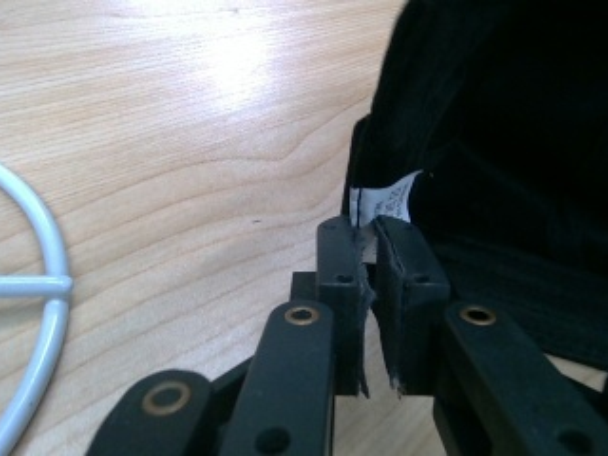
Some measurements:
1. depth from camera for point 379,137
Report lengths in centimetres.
8.6 cm
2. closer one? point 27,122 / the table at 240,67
point 27,122
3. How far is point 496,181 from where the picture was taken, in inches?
6.2 in
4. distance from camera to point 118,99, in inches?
6.2 in
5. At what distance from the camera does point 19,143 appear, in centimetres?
13.9 cm
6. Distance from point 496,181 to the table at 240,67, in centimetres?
11.9 cm
